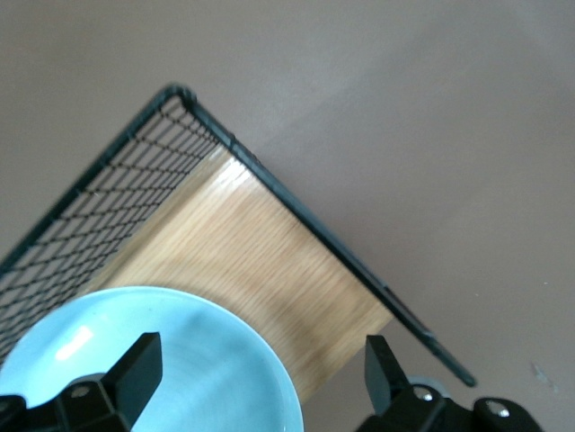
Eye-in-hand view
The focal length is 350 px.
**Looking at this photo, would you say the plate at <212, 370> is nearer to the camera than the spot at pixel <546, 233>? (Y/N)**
Y

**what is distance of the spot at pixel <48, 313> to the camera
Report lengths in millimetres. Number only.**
198

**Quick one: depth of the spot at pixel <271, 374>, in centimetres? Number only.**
20.9

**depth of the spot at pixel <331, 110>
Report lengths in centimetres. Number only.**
36.2

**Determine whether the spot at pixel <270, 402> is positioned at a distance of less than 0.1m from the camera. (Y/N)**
N

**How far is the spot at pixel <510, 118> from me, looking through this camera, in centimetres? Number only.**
36.5

